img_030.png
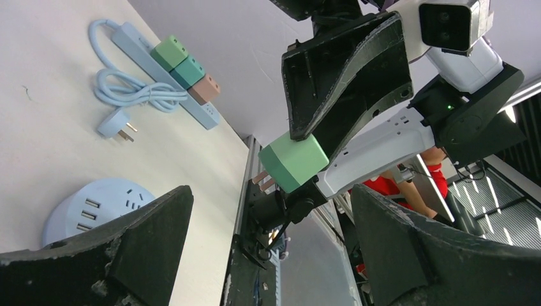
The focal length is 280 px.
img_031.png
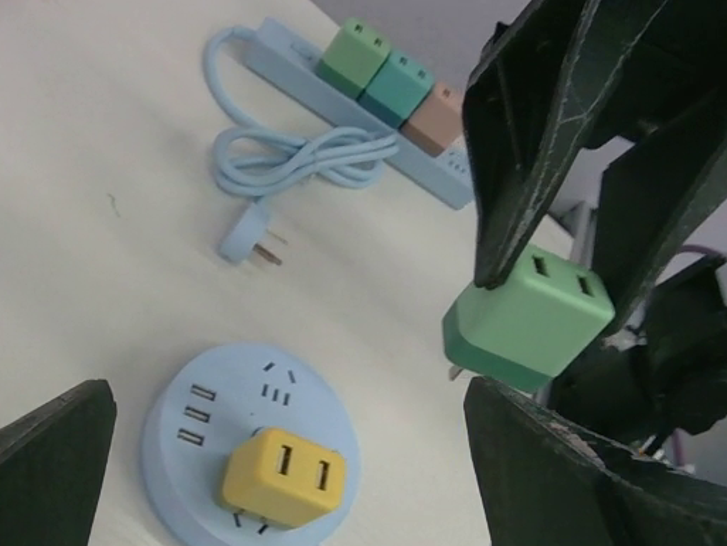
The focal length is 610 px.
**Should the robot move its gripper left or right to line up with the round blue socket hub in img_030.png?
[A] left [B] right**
[A]

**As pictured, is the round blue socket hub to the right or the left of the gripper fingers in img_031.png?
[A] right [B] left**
[B]

